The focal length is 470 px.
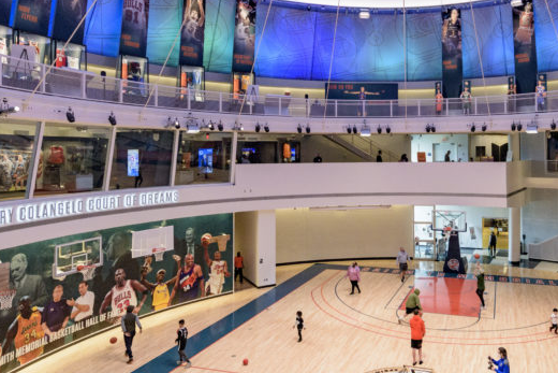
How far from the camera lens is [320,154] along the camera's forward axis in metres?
28.0

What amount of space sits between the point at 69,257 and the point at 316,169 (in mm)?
10686

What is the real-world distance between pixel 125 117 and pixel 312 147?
42.5 feet

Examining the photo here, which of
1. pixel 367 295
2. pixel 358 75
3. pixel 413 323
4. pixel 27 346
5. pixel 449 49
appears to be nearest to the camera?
pixel 413 323

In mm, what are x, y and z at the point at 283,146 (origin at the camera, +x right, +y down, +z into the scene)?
(468, -2271, 26488)

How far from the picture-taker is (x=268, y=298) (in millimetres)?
20802

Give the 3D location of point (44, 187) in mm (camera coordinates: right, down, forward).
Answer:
(-6820, -83, 15984)

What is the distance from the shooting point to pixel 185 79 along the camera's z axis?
26.0m

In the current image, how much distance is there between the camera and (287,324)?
17571mm

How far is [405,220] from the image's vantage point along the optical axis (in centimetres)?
2621

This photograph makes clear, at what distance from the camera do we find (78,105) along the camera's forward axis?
52.5 feet

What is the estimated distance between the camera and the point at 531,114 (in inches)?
791

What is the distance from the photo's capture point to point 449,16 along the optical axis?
24.7 m

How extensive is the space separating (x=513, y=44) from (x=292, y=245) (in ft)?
57.0

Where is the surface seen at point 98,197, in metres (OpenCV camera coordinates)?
(-5.75, 0.25, 17.26)

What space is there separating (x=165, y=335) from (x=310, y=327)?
4.91 m

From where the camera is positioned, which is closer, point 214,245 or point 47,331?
point 47,331

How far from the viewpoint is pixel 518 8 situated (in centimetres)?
2232

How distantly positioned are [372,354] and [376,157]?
15179 mm

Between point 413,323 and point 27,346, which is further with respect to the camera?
point 27,346

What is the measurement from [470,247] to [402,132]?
8136 mm

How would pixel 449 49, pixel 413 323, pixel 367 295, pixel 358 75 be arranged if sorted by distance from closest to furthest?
1. pixel 413 323
2. pixel 367 295
3. pixel 449 49
4. pixel 358 75
